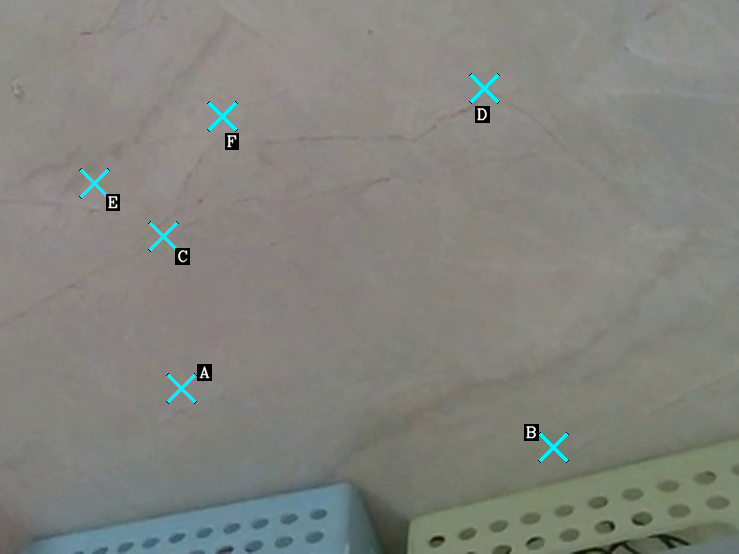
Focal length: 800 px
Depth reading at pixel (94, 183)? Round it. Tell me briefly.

The depth is 0.33 m.

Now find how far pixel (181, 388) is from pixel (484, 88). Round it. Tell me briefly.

Estimated: 0.19 m.

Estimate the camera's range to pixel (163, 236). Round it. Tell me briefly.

0.34 m, roughly.

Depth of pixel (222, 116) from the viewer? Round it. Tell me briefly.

About 0.31 m from the camera.

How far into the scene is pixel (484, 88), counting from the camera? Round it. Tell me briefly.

Pixel (484, 88) sits about 0.31 m away.

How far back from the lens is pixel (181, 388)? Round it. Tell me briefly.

It's 0.37 m away.

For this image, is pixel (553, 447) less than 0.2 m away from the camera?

no

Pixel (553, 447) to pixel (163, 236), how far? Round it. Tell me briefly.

0.20 m or so.

